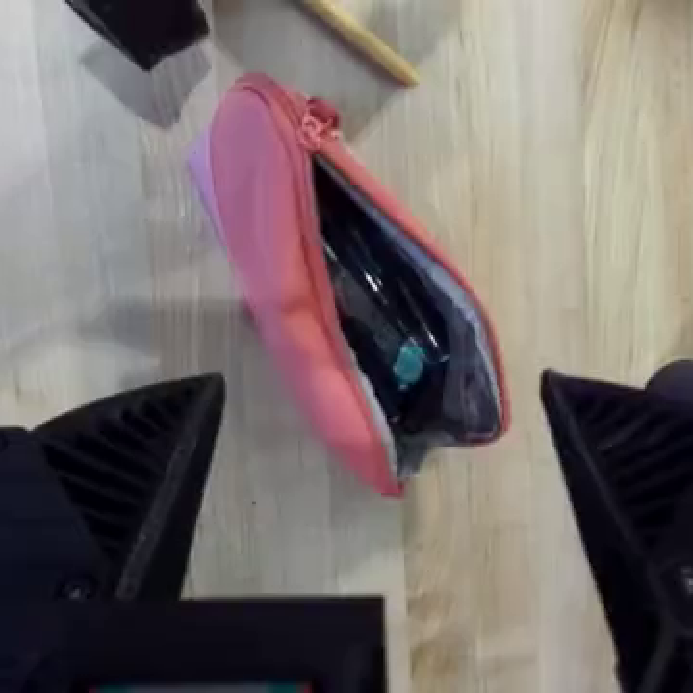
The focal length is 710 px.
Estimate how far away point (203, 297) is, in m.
0.401
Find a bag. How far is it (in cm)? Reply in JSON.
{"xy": [372, 320], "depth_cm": 40.0}
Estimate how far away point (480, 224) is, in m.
0.441
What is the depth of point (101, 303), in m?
0.387
